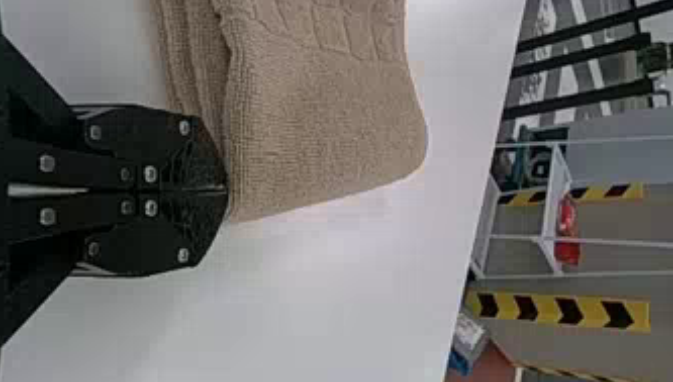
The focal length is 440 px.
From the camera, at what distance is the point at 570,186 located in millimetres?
2212

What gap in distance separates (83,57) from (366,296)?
236mm

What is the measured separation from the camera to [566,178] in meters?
2.048

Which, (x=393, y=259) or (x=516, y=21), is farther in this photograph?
(x=516, y=21)

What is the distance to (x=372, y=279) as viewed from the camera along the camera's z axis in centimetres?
34.3

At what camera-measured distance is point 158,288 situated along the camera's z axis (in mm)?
223

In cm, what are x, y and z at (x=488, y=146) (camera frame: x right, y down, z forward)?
(18.7, -5.5, 52.6)

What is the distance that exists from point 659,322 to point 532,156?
1.133m

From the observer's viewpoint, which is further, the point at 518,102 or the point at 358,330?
the point at 518,102

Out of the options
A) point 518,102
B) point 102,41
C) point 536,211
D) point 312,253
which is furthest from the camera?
point 518,102

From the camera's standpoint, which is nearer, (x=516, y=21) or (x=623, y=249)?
(x=516, y=21)

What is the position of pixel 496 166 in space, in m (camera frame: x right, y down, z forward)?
(0.981, -0.149, 2.616)

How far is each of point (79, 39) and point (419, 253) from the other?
0.295 metres

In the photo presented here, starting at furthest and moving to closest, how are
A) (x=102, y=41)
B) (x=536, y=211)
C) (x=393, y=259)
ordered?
1. (x=536, y=211)
2. (x=393, y=259)
3. (x=102, y=41)

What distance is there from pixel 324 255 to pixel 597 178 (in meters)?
2.281

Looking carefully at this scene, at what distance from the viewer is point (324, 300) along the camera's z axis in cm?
30.3

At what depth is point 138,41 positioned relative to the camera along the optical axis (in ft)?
0.744

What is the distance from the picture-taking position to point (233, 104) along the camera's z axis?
226 millimetres

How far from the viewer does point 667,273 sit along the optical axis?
1591 mm

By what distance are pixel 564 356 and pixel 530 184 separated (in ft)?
3.029

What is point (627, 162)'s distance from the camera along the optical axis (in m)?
2.056

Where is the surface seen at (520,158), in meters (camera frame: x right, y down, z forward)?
(1.091, -0.191, 2.512)

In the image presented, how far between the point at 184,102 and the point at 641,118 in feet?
8.556
